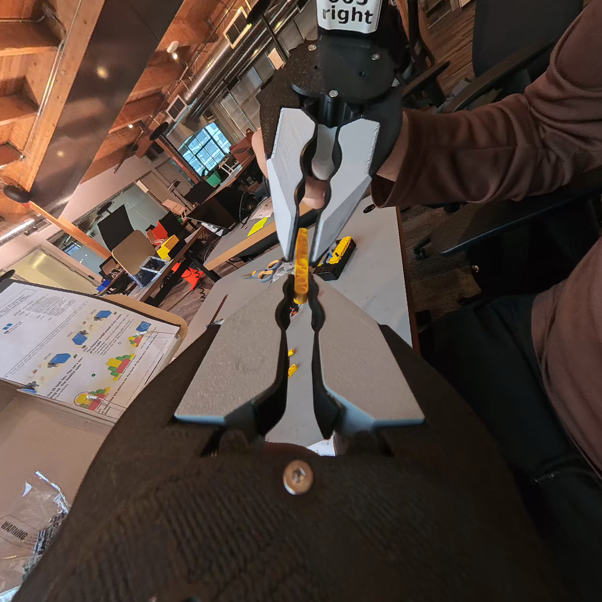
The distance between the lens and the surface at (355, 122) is 16.2 centimetres.
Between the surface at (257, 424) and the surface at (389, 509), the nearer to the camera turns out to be the surface at (389, 509).
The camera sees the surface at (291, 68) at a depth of 16.9 centimetres.
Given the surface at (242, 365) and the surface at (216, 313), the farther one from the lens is the surface at (216, 313).
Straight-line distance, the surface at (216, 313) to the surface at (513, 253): 89.3 centimetres.
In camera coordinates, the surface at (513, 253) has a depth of 70.9 centimetres.
